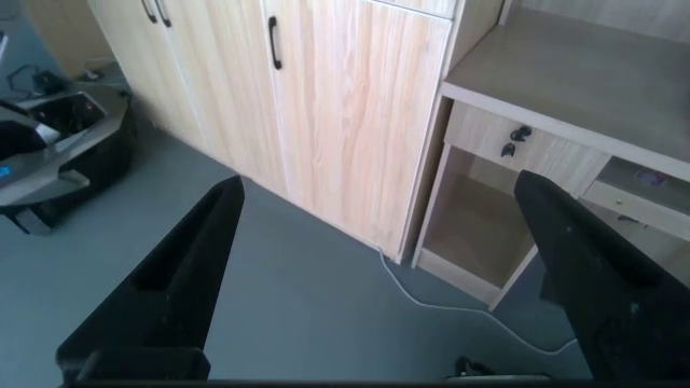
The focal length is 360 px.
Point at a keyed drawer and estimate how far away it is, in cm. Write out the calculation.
Position in the image: (521, 147)
Edge pixels: (450, 120), (596, 176)
Size in the image = sqrt((596 - 450)^2 + (176 - 120)^2) = 156 px
Real size ≈ 27.5 cm
Depth = focal length * real size / size in the image = 360 * 27.5 / 156 = 63.5 cm
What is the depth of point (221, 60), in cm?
95.7
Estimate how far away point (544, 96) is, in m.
0.64
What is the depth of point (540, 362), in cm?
95.6
